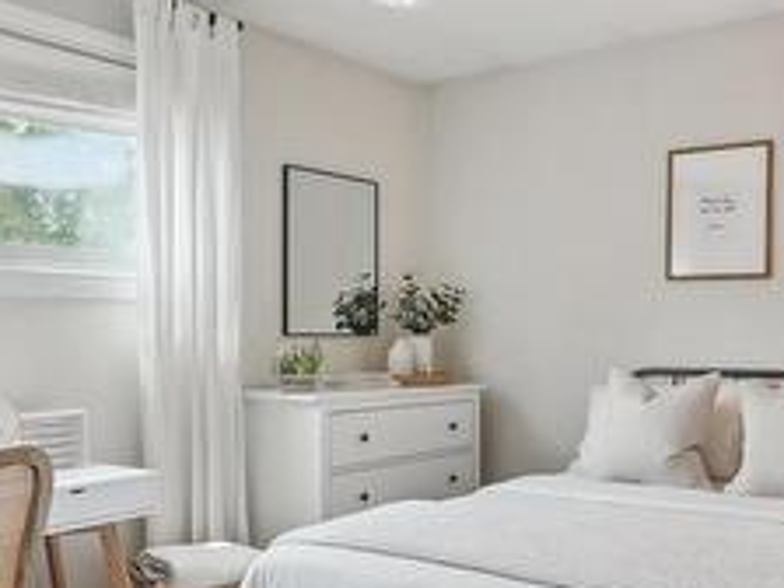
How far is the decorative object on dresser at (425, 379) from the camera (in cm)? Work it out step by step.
Endpoints: (392, 379), (450, 378)
True size ≈ 27.9 cm
Size in the image = sqrt((450 - 392)^2 + (379 - 378)^2) = 58 px
Focal length ≈ 930 px
Depth = focal length * true size / size in the image = 930 * 27.9 / 58 = 447.4 cm
